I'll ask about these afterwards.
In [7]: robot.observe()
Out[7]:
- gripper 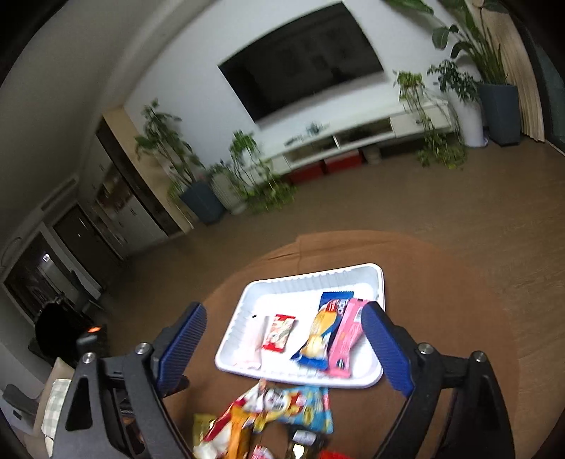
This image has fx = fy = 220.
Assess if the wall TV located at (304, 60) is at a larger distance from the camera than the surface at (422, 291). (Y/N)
Y
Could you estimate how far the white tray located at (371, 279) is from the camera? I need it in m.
0.35
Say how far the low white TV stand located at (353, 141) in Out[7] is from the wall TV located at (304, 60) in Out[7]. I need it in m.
0.98
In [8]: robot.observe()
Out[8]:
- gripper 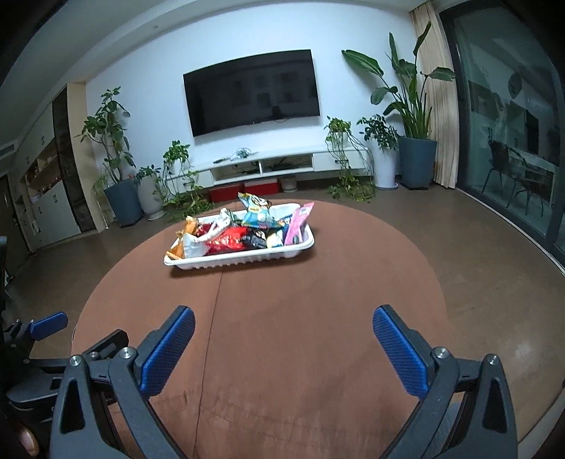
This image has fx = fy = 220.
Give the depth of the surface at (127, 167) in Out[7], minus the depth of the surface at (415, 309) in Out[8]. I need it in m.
2.31
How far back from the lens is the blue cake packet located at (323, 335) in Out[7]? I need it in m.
0.29
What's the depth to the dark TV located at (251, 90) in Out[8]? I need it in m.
1.93
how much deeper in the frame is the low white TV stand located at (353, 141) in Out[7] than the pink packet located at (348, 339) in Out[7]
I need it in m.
1.52
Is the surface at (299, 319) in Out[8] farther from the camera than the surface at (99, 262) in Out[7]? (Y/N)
N
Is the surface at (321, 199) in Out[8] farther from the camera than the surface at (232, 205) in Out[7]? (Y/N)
N
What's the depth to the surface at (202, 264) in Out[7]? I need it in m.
2.08
